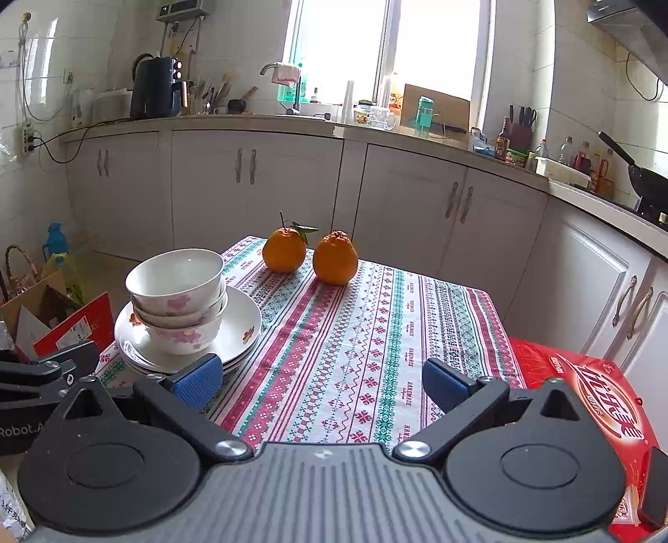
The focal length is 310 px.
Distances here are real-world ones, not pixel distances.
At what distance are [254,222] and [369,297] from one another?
85.3 centimetres

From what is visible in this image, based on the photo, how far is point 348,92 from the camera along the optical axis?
130.3 cm

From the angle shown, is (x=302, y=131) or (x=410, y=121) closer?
(x=302, y=131)

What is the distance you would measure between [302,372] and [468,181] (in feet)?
3.270

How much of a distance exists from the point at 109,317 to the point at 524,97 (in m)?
2.084

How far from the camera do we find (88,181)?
4.178 feet

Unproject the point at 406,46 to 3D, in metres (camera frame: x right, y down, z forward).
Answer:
(0.446, -1.295, 1.269)

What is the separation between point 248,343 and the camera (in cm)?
33.4

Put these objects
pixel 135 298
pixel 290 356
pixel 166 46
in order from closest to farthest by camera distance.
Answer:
pixel 135 298, pixel 290 356, pixel 166 46

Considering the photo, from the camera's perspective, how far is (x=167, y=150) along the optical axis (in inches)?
45.33

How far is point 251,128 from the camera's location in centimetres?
105.2

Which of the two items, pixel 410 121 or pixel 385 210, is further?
pixel 410 121

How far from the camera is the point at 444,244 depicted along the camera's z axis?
115.3cm

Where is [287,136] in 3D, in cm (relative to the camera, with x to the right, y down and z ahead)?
(-13.3, -56.2, 106.5)

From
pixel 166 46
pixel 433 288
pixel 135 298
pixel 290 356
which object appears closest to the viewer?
pixel 135 298

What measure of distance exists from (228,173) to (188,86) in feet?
2.729

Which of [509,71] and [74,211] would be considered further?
[74,211]

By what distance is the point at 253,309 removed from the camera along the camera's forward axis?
38.3 centimetres

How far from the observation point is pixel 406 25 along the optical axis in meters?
1.203

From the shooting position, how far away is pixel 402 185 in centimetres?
108.1

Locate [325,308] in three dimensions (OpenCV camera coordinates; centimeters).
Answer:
(0.2, 3.4, 48.8)

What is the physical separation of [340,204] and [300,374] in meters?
0.907

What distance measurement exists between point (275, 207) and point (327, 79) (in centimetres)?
86.3
